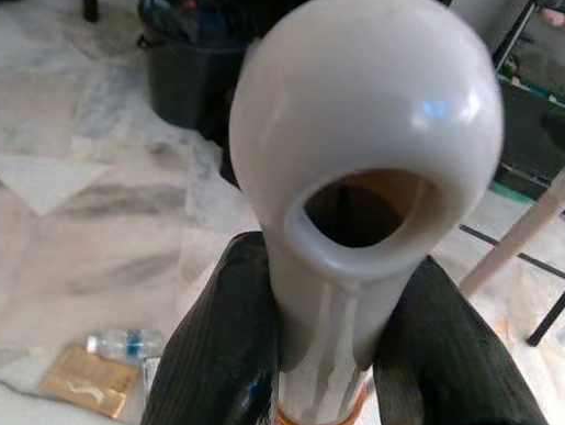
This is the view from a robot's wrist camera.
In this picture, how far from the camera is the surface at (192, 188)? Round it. 111 cm
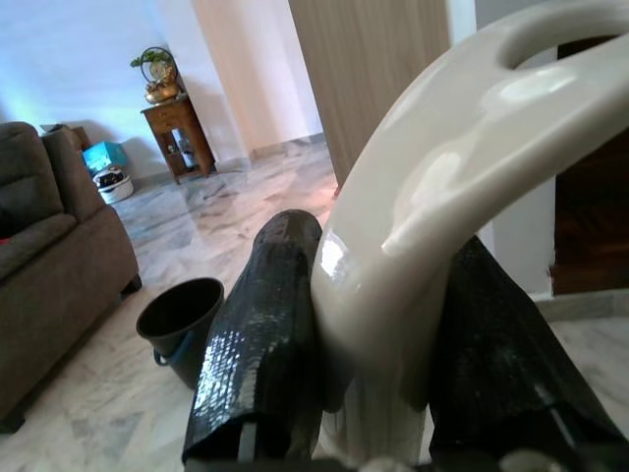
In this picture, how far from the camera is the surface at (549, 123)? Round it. 7 cm
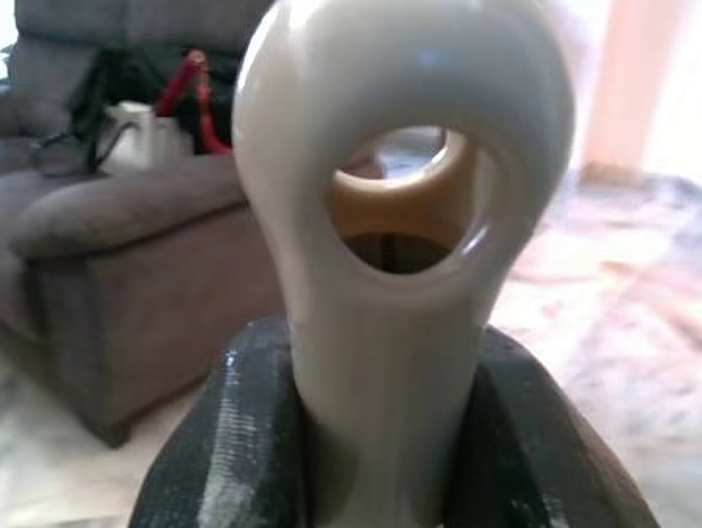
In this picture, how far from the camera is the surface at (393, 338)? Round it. 6 cm
